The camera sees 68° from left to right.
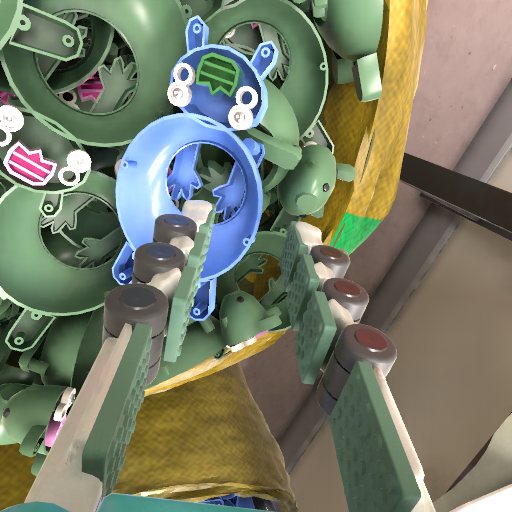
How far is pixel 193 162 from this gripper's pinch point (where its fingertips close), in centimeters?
8.4

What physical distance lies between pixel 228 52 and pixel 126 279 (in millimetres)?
131

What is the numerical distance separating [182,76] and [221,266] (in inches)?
3.72

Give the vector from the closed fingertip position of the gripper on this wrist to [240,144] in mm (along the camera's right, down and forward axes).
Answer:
(-4, -51, 24)

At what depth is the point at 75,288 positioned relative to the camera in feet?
0.743

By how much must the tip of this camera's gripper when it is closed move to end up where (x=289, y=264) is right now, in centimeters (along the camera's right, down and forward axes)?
(1.6, 0.3, 0.1)

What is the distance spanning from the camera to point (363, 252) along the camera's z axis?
40.95 inches

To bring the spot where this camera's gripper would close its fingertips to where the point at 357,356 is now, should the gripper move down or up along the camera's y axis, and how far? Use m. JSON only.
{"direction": "down", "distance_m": 0.025}

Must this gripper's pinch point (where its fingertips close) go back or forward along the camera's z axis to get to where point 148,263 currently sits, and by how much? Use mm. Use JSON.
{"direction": "back", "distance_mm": 43}

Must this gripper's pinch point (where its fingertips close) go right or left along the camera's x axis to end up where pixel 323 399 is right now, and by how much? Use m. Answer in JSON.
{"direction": "right", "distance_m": 0.022}

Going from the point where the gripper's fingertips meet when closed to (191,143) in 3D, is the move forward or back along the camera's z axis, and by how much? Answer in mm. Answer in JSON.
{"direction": "forward", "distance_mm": 51}

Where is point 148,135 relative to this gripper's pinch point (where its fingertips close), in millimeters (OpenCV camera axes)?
(-51, -60, 40)

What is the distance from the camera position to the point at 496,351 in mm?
842

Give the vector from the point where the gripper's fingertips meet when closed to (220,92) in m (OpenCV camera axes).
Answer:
(-0.013, -0.074, 0.021)

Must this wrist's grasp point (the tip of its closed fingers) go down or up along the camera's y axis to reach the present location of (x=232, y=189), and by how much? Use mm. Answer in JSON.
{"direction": "up", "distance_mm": 37}

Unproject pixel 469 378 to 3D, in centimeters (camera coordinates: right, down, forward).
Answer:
(49.5, 28.4, 87.6)

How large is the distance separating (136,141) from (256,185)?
0.208 ft

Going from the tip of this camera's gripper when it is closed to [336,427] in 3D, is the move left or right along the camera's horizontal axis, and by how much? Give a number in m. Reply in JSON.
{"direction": "right", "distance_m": 0.023}

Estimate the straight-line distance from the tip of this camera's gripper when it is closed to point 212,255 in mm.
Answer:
63

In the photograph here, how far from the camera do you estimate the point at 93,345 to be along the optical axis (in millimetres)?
289
